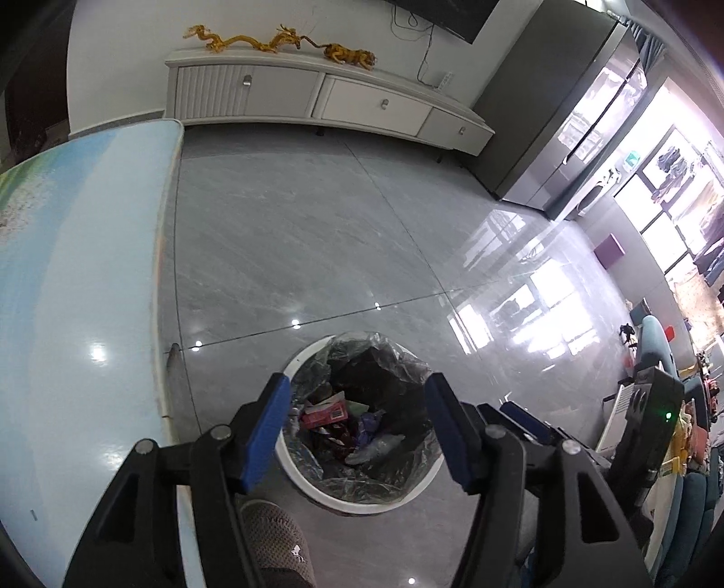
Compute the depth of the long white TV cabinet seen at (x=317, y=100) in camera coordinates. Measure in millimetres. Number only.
928
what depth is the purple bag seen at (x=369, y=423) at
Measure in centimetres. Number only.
42.2
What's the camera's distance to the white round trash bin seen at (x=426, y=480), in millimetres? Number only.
309
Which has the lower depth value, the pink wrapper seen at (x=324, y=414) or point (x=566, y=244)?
pink wrapper seen at (x=324, y=414)
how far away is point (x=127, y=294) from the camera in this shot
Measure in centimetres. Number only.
11.8
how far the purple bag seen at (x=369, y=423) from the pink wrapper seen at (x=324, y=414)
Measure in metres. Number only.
0.080
